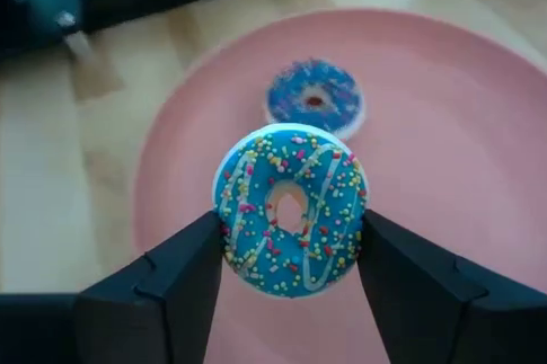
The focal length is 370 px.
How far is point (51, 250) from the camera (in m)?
0.17
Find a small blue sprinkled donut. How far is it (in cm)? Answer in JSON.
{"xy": [315, 98], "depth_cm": 17.3}
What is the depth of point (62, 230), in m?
0.17
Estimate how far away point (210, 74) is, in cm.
18.0
